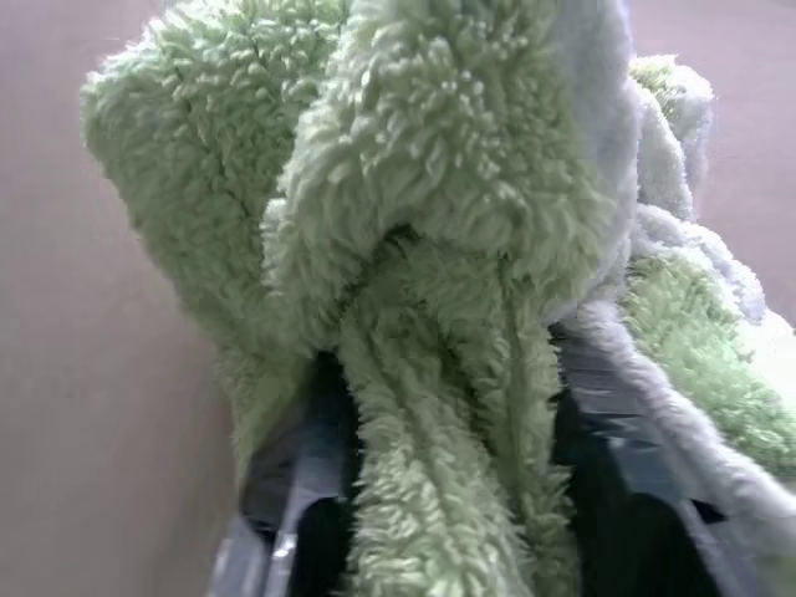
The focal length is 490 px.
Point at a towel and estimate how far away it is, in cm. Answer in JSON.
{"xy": [399, 185], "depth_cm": 6.0}
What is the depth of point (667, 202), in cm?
11.1
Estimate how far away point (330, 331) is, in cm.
7.2
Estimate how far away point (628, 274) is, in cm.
9.3
